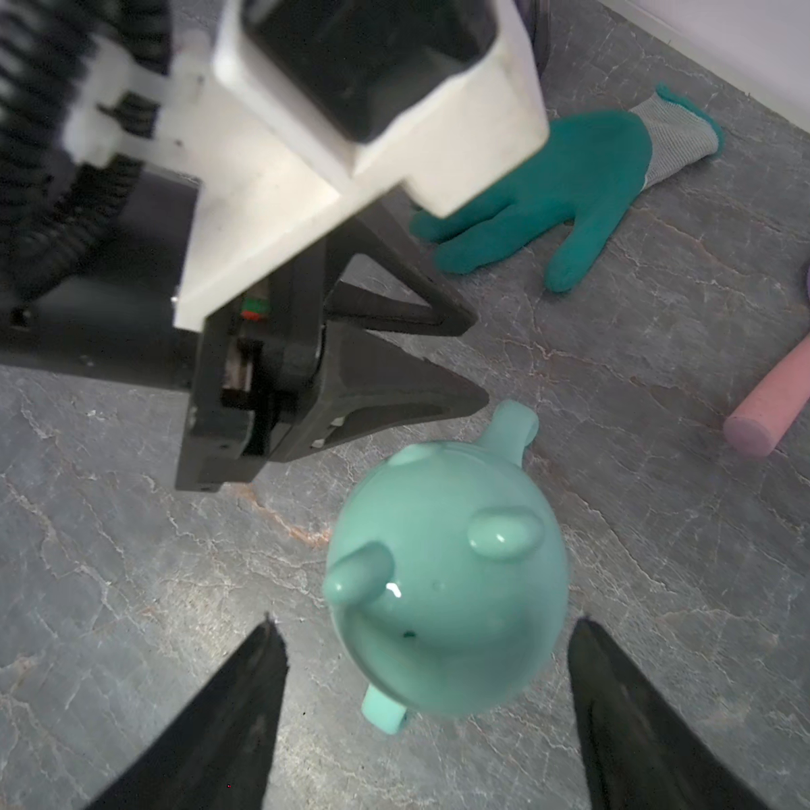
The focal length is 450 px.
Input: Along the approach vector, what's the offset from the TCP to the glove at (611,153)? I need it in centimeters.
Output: 29.8 cm.
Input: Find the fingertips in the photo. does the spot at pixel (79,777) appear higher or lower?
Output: Lower.
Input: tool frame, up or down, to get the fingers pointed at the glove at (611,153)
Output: Up.
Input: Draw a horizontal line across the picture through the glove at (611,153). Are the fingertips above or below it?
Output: Below.
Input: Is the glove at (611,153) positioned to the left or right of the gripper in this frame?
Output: Right.
